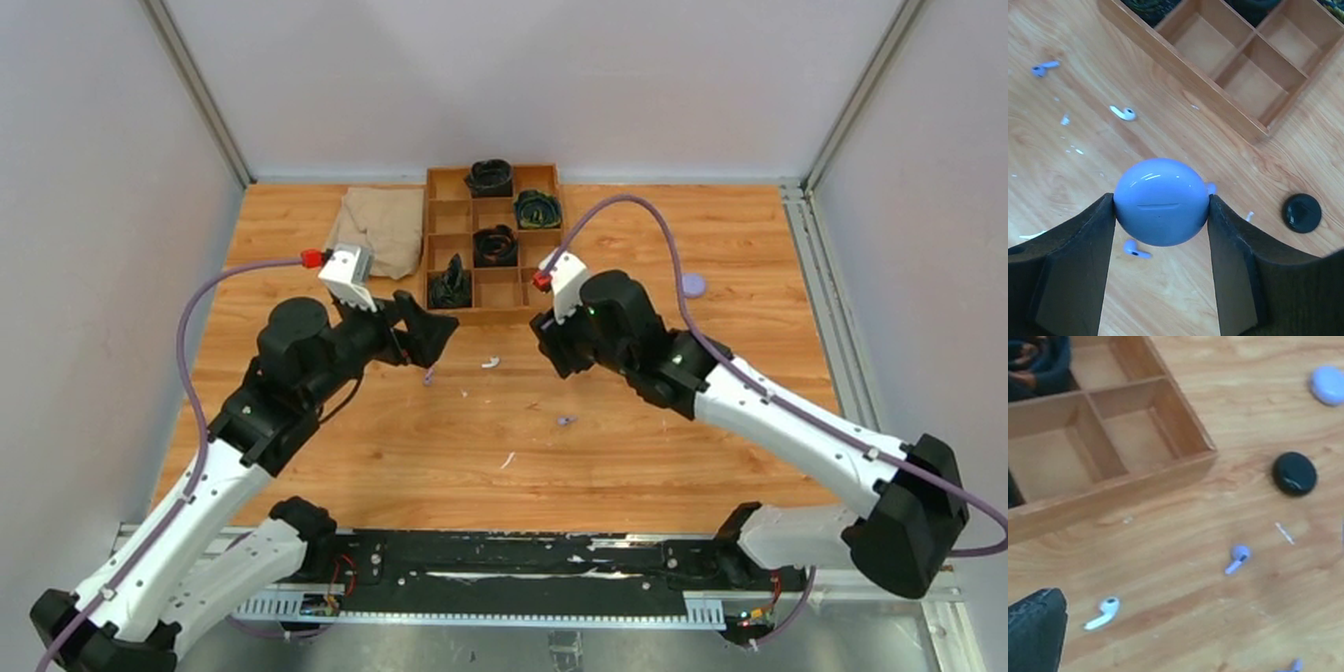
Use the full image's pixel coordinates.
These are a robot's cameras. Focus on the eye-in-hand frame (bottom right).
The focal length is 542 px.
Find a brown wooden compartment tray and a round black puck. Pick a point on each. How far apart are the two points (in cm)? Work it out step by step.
Brown wooden compartment tray: pixel (1058, 513), depth ≈ 40.5 cm
Round black puck: pixel (1295, 470), depth ≈ 54.2 cm
Offset in the image plane ≈ 20.4 cm
Depth offset = 54.2 − 40.5 = 13.7 cm
Distance = √(offset in the image plane² + depth offset²) = √(20.4² + 13.7²) = 24.6 cm
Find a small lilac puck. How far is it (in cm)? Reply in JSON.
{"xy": [1329, 383], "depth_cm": 62.7}
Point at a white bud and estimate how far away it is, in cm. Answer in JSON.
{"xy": [1108, 613], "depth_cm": 41.3}
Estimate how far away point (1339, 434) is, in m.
0.622
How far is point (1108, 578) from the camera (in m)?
0.432
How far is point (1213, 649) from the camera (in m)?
0.442
